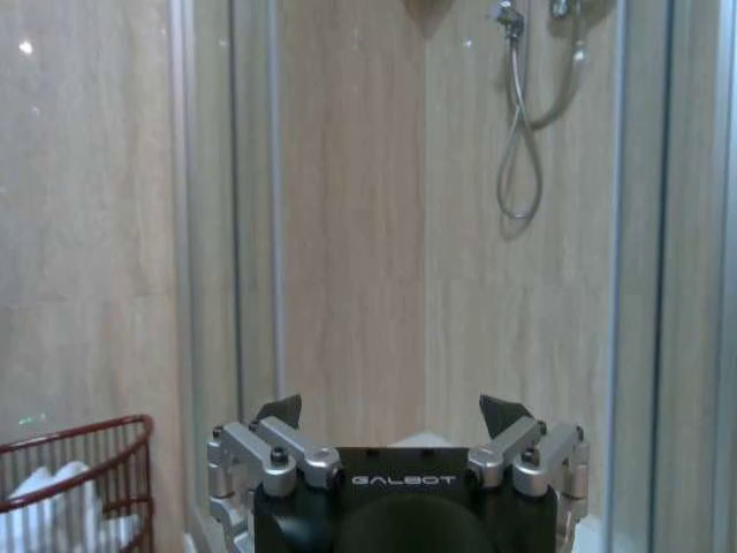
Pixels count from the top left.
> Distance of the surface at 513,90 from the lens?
1112 millimetres
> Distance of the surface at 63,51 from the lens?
760 millimetres
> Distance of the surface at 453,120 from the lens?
1282 millimetres
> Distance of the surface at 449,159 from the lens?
1293 millimetres
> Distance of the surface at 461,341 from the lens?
1268 millimetres
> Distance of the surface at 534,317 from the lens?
1068 millimetres
